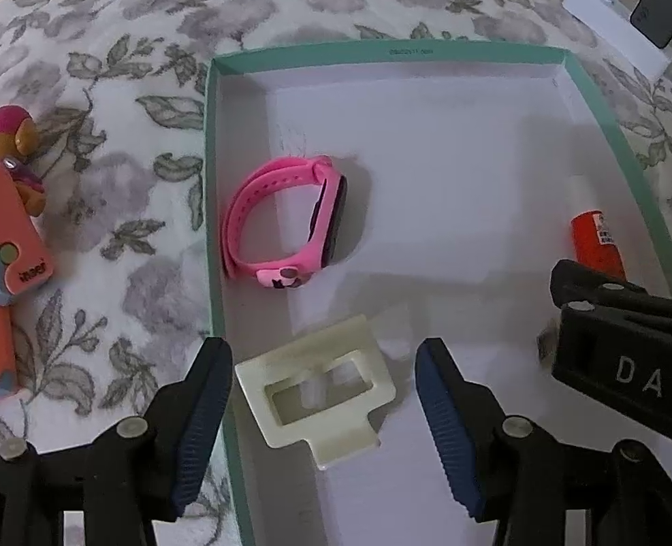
How far is pixel [54, 183] to the orange bottle at [595, 240]? Tell me briefly.
It comes to 11.7 inches.

How far away from the viewer does pixel [105, 279] sit? Tell me briefly.
Roughly 7.2 inches.

Depth reading at the orange bottle at [595, 240]? Tell me briefly.
Looks like 7.1 inches.

How much distance separates the camera from the teal-rimmed white box at [214, 196]? Tell me briefly.
Its depth is about 6.9 inches.

I want to know how far pixel [54, 183] is from the camera. Tell me briefly.
Maybe 7.8 inches.

